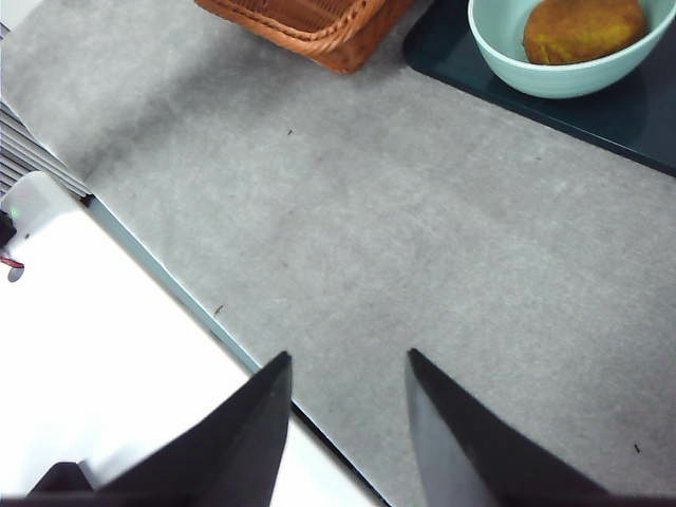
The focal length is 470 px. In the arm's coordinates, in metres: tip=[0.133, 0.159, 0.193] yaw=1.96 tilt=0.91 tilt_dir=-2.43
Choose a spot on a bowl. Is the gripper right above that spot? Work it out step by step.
Bowl: at (548, 79)
Going straight down, the gripper lands at: (460, 437)
Offset right in the image: about 0.078 m
Offset up in the image: about 0.190 m
Image right, in the arm's axes = (cos(yaw), sin(yaw)) = (cos(1.96), sin(1.96)) = (-0.379, 0.925)
Image up, in the arm's axes = (-sin(yaw), cos(yaw)) = (-0.925, -0.379)
Move = offset right * image right + offset up * image up = 0.078 * (-0.379, 0.925) + 0.190 * (-0.925, -0.379) = (-0.205, 0.000) m
Goal = tip + move = (0.133, 0.159) + (-0.205, 0.000) = (-0.072, 0.159) m
Length of the move = sqrt((-0.205)^2 + 0.000^2) = 0.205 m
Lined up (within 0.02 m)? 0.205 >= 0.02, so no
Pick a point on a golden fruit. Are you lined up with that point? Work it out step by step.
Golden fruit: at (583, 29)
Going straight down, the gripper lands at: (460, 437)
Offset right in the image: about 0.104 m
Offset up in the image: about 0.224 m
Image right, in the arm's axes = (cos(yaw), sin(yaw)) = (cos(1.96), sin(1.96)) = (-0.379, 0.925)
Image up, in the arm's axes = (-sin(yaw), cos(yaw)) = (-0.925, -0.379)
Move = offset right * image right + offset up * image up = 0.104 * (-0.379, 0.925) + 0.224 * (-0.925, -0.379) = (-0.247, 0.011) m
Goal = tip + move = (0.133, 0.159) + (-0.247, 0.011) = (-0.114, 0.170) m
Length of the move = sqrt((-0.247)^2 + 0.011^2) = 0.247 m
Lined up (within 0.02 m)? 0.247 >= 0.02, so no
